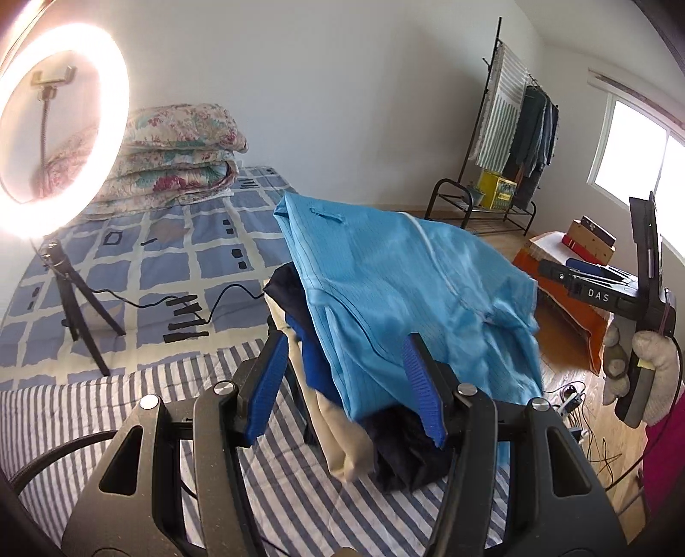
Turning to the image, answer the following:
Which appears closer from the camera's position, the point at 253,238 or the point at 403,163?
the point at 253,238

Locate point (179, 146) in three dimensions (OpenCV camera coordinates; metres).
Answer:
(-0.479, -0.362, 0.598)

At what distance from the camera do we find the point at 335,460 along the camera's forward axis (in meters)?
0.213

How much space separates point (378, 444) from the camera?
0.554 ft

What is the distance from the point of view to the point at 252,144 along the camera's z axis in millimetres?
1163

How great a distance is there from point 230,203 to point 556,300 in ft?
5.460

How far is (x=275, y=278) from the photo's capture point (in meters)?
0.264

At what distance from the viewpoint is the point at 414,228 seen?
1.073 ft

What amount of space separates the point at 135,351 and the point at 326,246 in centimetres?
35.7

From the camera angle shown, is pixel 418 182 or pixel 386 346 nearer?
pixel 386 346

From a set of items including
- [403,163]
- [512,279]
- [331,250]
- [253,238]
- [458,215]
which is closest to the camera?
[331,250]

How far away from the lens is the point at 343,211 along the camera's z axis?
287mm

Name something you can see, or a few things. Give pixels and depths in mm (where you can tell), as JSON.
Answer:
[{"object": "striped sheet", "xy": [86, 399]}, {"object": "light blue pinstriped garment", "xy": [385, 274], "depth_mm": 237}, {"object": "folded floral quilt", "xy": [180, 150], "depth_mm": 621}, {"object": "checked cover", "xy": [171, 257], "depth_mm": 516}, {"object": "tripod", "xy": [66, 278]}]

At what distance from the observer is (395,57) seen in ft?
3.850

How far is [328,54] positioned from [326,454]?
5.026 ft

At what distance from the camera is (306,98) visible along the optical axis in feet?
3.763

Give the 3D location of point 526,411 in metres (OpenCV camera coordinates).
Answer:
(0.059, 0.045, 0.062)

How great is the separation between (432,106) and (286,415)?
192.1cm
